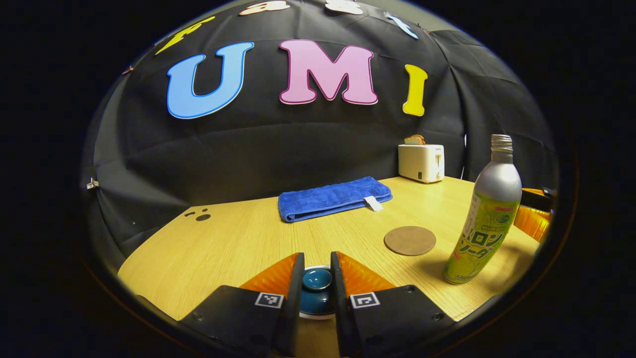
i need the depth for the spot at pixel (388, 115)
(A) 31.4 cm (B) 55.4 cm
Answer: (B) 55.4 cm
What's the camera depth reading for the coaster located at (410, 240)?
(A) 85.6 cm (B) 20.9 cm (C) 42.3 cm (D) 173.3 cm
Answer: (B) 20.9 cm
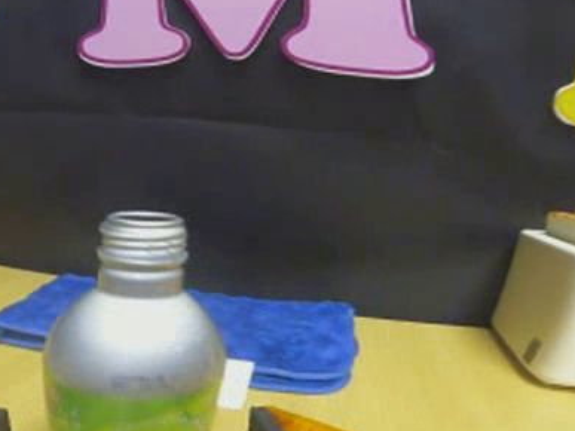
i need the depth for the spot at pixel (409, 112)
(A) 50.1 cm (B) 24.6 cm
Answer: (A) 50.1 cm
What's the camera depth reading for the spot at pixel (327, 155)?
(A) 52.0 cm (B) 28.5 cm (C) 95.1 cm
Answer: (A) 52.0 cm
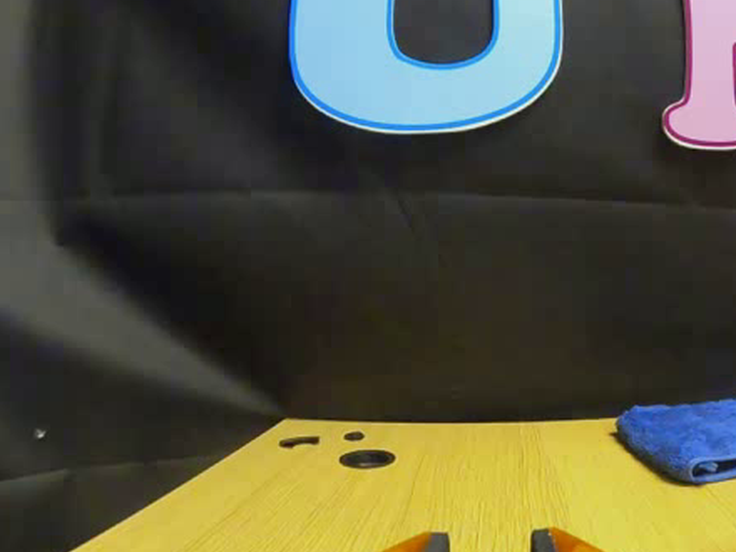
i need the depth for the wooden table located at (360, 532)
(A) 151.6 cm (B) 70.9 cm (C) 33.2 cm
Answer: (C) 33.2 cm
What's the camera depth reading for the spot at pixel (189, 370)?
(A) 61.9 cm (B) 256.3 cm (C) 126.0 cm (D) 30.4 cm
Answer: (A) 61.9 cm
